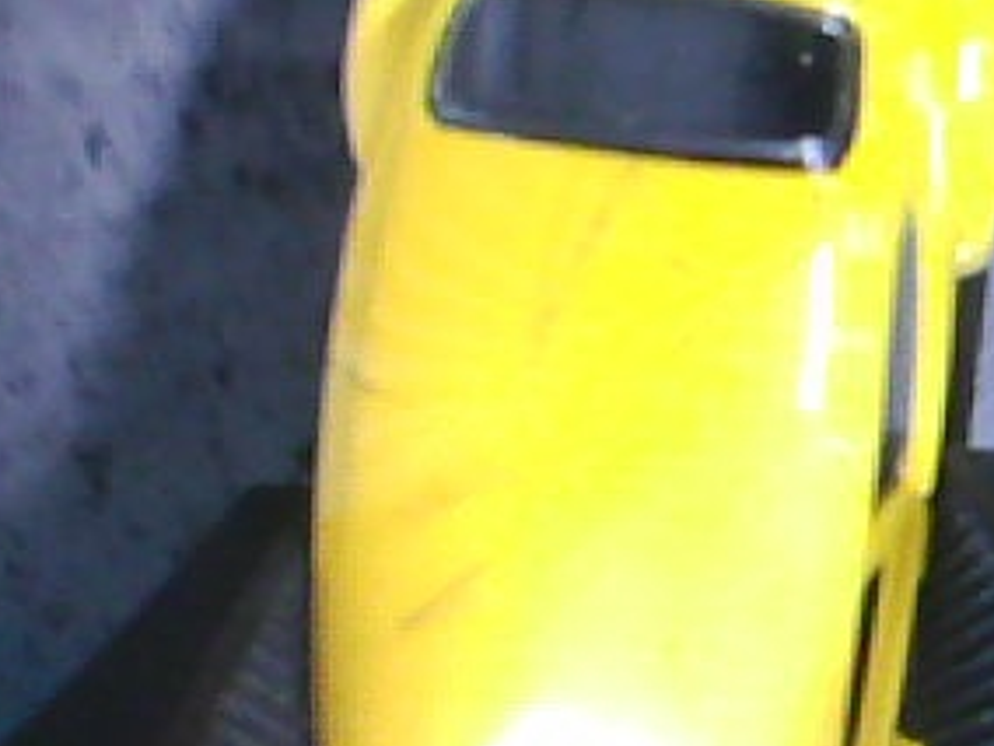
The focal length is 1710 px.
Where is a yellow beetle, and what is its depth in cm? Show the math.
Pixel: (684, 57)
Edge pixels: (329, 357), (957, 403)
Size in pixels = √((957 - 329)² + (403 - 357)²) = 630 px
Real size ≈ 4.0 cm
Depth = focal length × real size / size in pixels = 1710 × 4.0 / 630 = 10.9 cm
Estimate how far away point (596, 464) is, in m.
0.097
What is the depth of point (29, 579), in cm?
16.6
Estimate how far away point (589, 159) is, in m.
0.100
